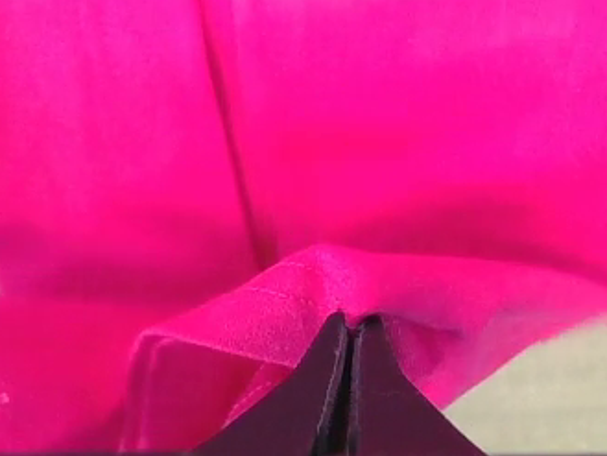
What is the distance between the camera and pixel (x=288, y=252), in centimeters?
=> 23.6 centimeters
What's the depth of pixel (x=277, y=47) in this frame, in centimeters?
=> 21.7 centimeters
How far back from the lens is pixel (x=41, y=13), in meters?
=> 0.238 meters
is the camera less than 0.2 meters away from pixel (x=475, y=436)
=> no
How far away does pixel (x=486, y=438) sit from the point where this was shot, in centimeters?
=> 24.6 centimeters
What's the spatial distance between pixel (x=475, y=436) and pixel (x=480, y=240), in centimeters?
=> 7.8 centimeters
